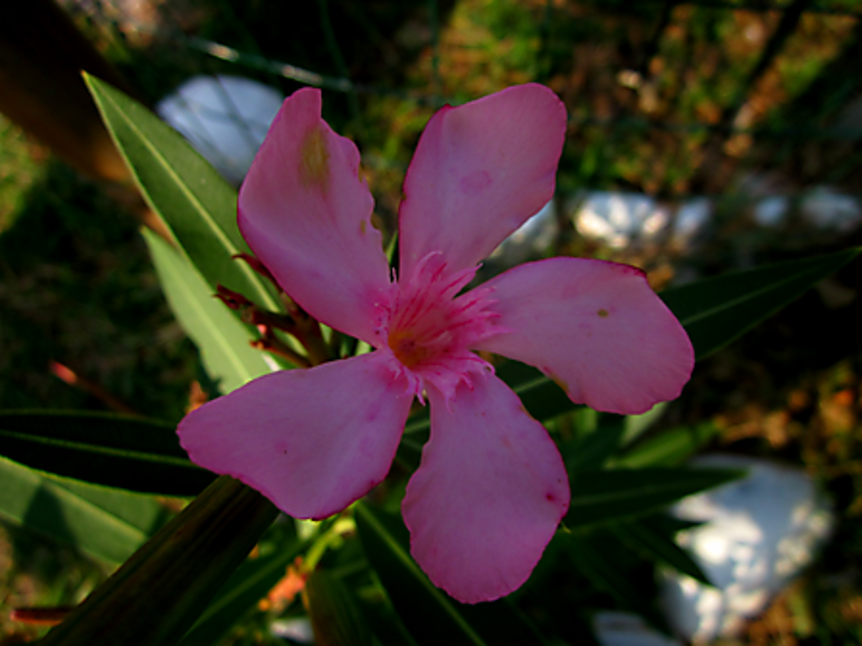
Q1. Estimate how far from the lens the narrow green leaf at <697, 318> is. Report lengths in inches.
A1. 3.3 inches

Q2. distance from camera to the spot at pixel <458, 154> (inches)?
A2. 2.5 inches

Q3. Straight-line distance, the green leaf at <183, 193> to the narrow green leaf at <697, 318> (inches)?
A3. 2.5 inches

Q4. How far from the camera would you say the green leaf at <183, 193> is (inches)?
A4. 3.1 inches

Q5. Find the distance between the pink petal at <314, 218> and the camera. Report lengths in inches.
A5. 2.4 inches

